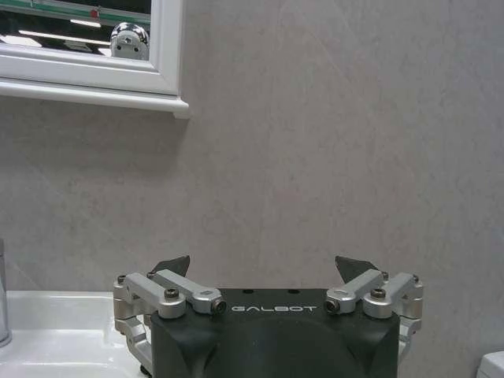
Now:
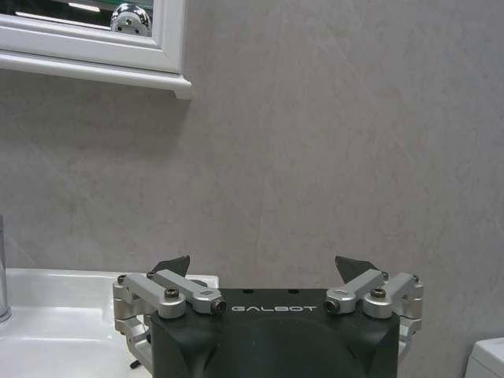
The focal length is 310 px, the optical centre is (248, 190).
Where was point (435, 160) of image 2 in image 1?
[434, 171]
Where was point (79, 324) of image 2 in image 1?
[81, 346]
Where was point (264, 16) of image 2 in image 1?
[259, 34]
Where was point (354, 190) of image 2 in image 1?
[355, 203]
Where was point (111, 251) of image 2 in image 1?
[112, 271]
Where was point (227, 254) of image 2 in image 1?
[228, 271]
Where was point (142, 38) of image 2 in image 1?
[139, 62]
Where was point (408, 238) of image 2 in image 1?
[410, 250]
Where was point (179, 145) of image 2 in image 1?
[178, 164]
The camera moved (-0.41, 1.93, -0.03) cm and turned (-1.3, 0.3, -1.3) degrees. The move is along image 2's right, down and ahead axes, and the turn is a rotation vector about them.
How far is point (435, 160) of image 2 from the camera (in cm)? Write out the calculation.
Match in image 1: (434, 171)
Lens distortion: small
With the camera's turn undone = (434, 171) rotated by (1.3, -0.3, 1.3) degrees = (433, 168)
Shift in y = 168 - 160 = 8 px, too small to triangulate
Estimated depth ≈ 65.8 cm
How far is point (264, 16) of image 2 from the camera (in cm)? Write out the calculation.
Match in image 1: (259, 34)
Lens distortion: small
With the camera's turn undone = (259, 34) rotated by (1.3, -0.3, 1.3) degrees = (261, 25)
Shift in y = 25 - 16 = 9 px, too small to triangulate
Estimated depth ≈ 56.4 cm
